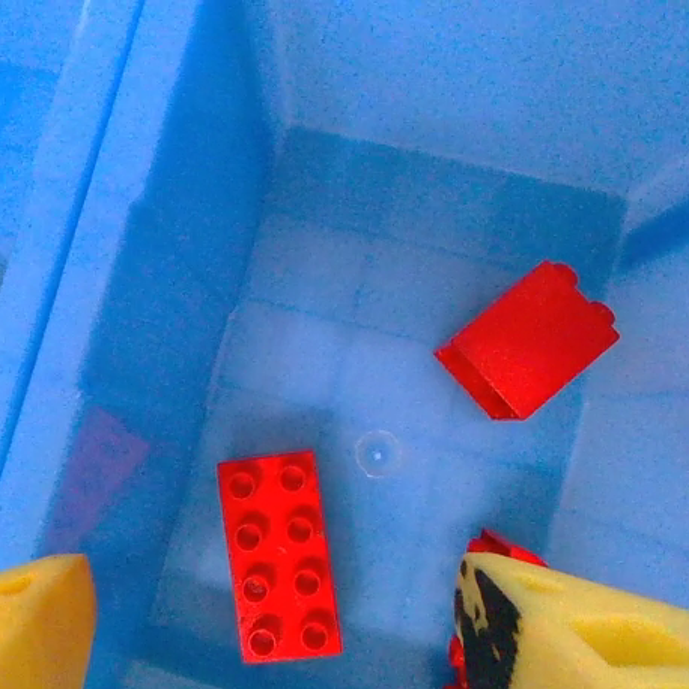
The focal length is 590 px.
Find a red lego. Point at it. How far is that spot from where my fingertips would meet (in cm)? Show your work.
Where the fingertips would meet: pixel (273, 585), depth ≈ 9.3 cm
Red lego: pixel (279, 557), depth ≈ 18.7 cm
Forward = object depth − fingertip depth = 18.7 − 9.3 = 9.4 cm
Right of the fingertips ≈ 0.3 cm
Down from the fingertips ≈ 2.6 cm
Distance = √(forward² + right² + down²) = √(9.4² + 0.3² + 2.6²) = 9.8 cm
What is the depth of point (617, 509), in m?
0.169
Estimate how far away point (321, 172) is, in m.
0.217
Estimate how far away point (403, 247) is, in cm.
21.2
